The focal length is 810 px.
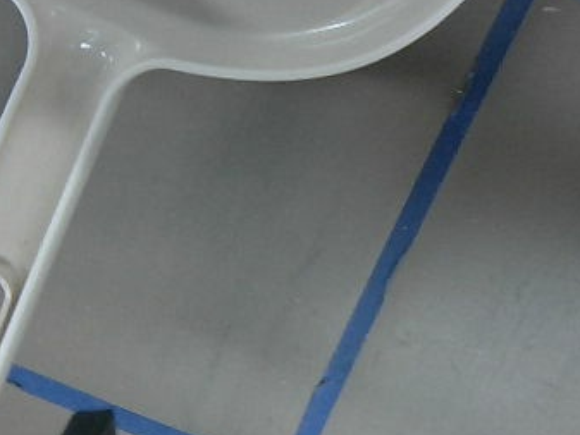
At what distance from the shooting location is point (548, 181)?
323 millimetres

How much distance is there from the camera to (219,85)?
12.44 inches

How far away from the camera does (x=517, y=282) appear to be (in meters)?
0.333

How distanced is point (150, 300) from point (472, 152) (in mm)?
145

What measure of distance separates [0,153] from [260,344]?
0.142 meters

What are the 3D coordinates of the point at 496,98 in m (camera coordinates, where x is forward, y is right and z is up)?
(0.316, 0.081, 0.047)

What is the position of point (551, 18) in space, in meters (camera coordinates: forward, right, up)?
(0.309, 0.101, 0.077)

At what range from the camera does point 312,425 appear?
349 millimetres

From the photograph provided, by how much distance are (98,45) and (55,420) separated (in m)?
0.175

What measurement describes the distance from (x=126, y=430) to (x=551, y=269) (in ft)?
0.634

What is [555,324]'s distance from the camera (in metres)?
0.337

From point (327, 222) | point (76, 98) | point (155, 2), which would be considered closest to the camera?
point (76, 98)

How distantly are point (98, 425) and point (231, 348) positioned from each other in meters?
0.209

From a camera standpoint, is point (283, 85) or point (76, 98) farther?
point (283, 85)

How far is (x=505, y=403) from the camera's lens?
13.62 inches

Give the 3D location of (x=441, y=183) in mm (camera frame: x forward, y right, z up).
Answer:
(324, 61, 14)

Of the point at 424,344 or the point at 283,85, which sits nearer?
the point at 283,85

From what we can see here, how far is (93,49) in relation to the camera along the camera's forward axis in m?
0.254

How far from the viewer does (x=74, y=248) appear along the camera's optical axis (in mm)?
331

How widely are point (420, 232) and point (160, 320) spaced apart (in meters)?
0.114

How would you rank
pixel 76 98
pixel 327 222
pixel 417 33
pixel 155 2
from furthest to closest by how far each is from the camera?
pixel 327 222 → pixel 155 2 → pixel 417 33 → pixel 76 98

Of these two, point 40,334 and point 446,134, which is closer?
point 446,134

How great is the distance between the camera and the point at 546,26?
0.309 m
